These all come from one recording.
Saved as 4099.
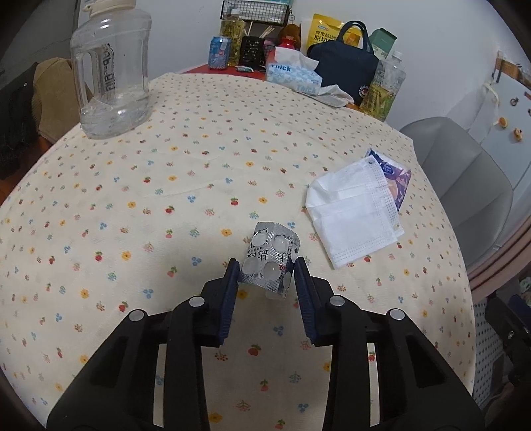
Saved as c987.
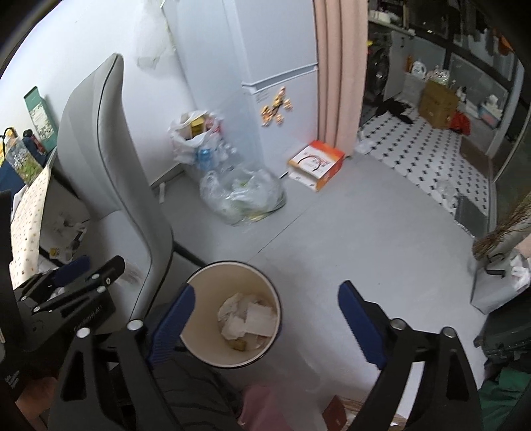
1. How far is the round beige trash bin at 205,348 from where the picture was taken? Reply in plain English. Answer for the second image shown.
422 millimeters.
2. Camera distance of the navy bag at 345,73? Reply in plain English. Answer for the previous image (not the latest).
It's about 469 millimeters away.
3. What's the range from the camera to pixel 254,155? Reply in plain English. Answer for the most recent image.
Close to 941 millimeters.
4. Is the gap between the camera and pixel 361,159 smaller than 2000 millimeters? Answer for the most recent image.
yes
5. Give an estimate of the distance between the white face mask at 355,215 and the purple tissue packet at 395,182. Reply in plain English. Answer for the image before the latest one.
About 69 millimeters.
